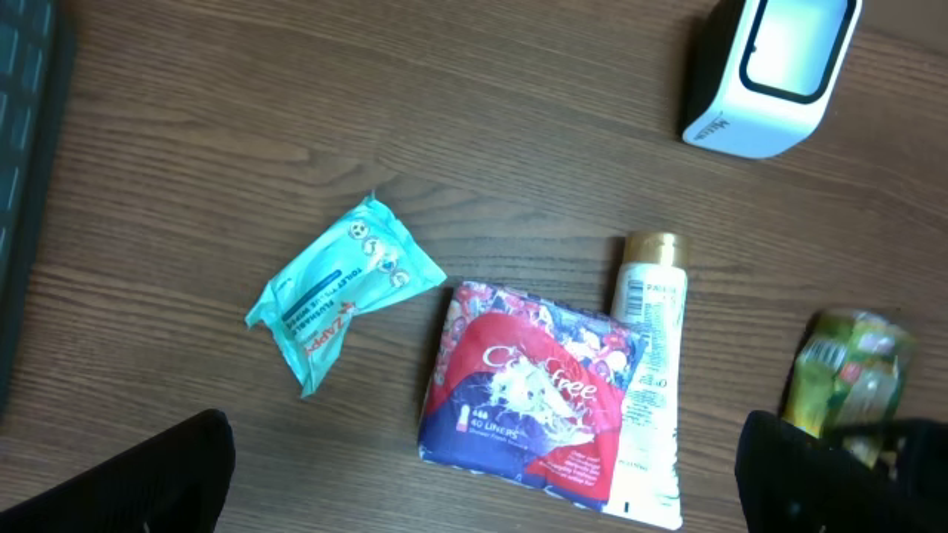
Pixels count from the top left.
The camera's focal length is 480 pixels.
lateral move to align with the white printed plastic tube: 127 mm right
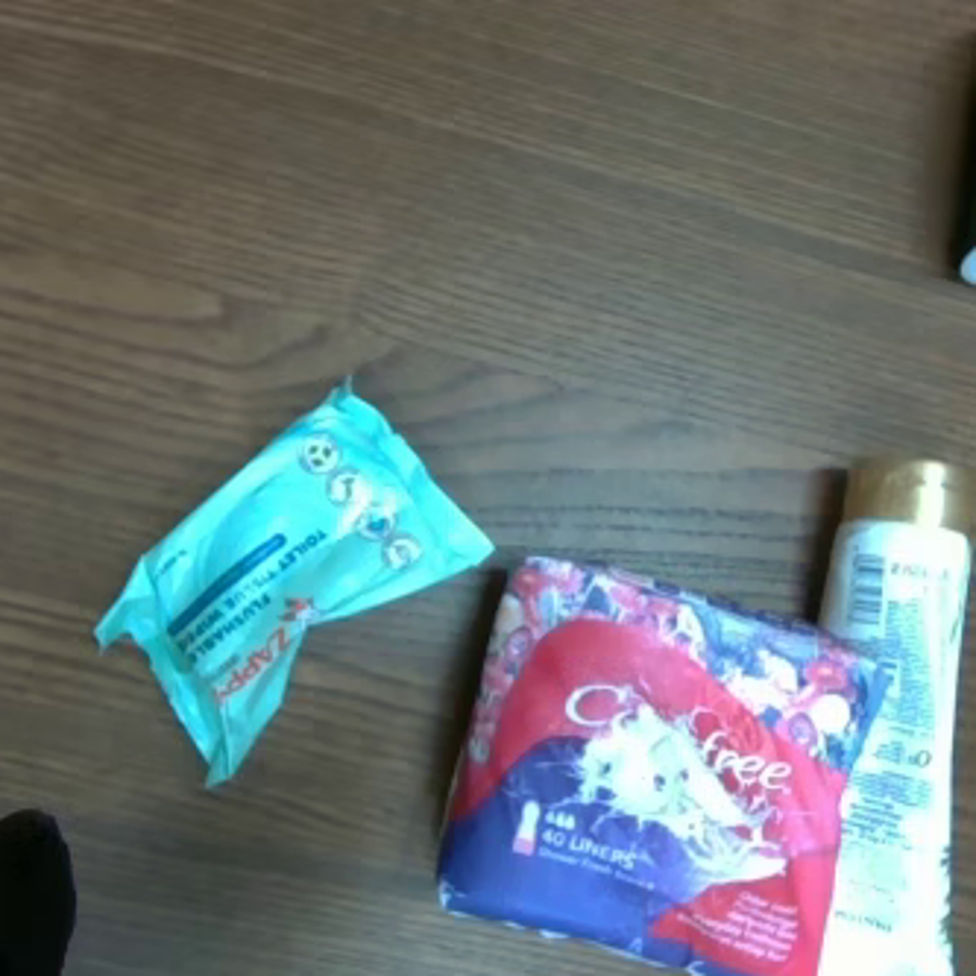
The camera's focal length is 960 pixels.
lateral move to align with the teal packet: 76 mm left
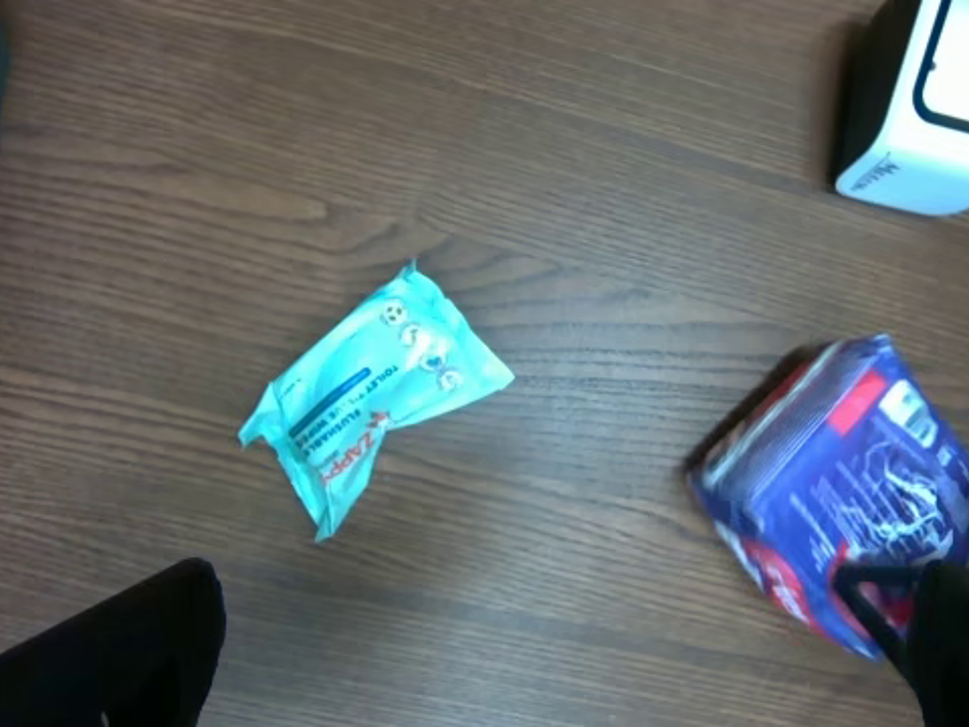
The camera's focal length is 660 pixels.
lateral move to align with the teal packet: 76 mm left
